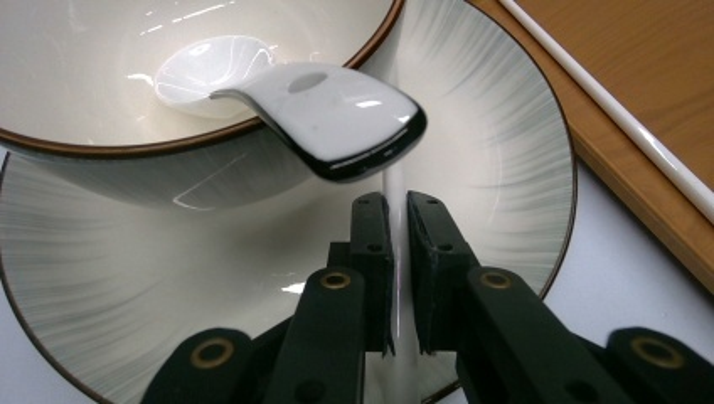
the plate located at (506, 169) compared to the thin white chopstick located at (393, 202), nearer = The thin white chopstick
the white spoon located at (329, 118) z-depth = 5 centimeters
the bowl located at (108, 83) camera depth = 11 centimeters
